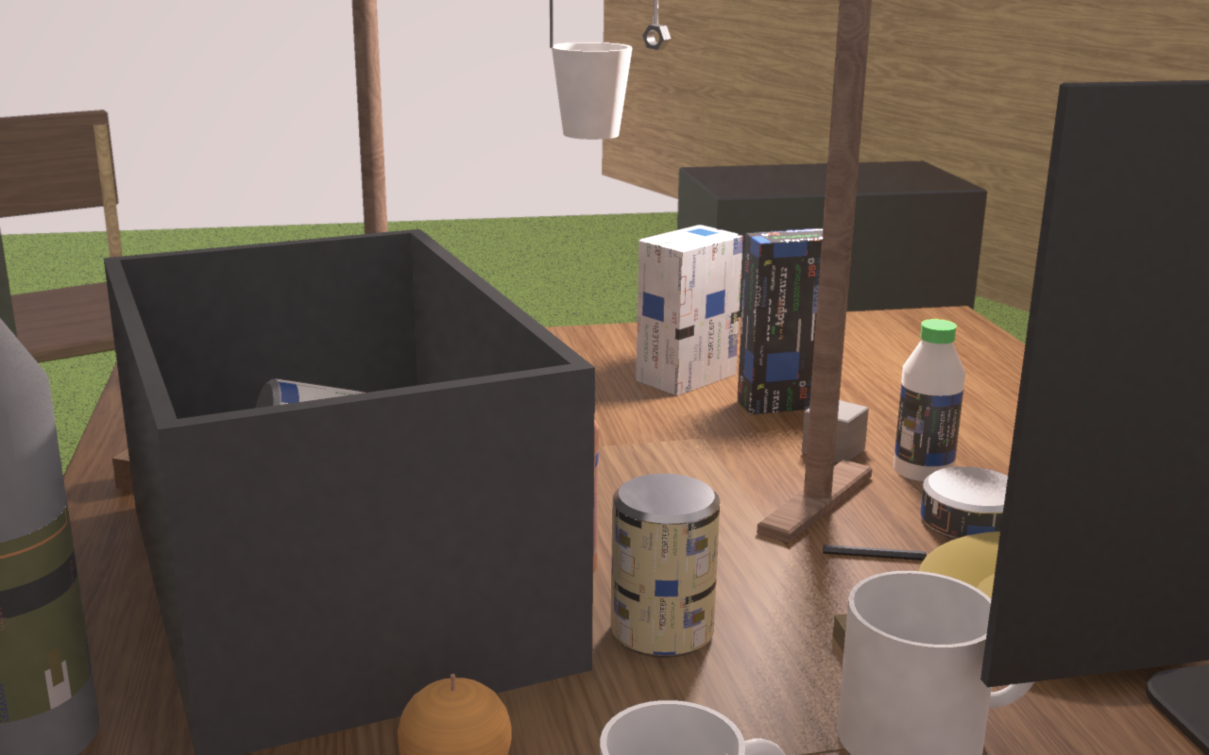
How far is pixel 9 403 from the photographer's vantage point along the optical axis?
70.4cm

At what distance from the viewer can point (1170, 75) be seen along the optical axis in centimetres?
379.0

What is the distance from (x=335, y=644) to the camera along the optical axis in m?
0.79

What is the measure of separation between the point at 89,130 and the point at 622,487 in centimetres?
234.7

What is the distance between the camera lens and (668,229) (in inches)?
212.33

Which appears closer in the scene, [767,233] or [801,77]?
[767,233]

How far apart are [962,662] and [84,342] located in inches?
88.09

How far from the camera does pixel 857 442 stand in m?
1.22

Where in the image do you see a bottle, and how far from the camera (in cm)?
(929, 404), 115.0 cm

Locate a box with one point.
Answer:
[688,309]

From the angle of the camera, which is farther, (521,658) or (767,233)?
(767,233)

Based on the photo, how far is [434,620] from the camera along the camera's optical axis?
81.7cm

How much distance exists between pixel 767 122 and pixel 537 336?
462.6 cm

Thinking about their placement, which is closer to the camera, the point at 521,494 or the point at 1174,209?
the point at 1174,209

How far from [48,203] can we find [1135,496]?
265.9 cm

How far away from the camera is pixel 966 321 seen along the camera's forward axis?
1.62 metres

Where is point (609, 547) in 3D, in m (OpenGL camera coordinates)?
(0.004, -0.138, -1.048)

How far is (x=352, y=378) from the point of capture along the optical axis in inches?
44.77

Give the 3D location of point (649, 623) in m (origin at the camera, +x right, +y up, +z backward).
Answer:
(0.031, -0.168, -0.886)
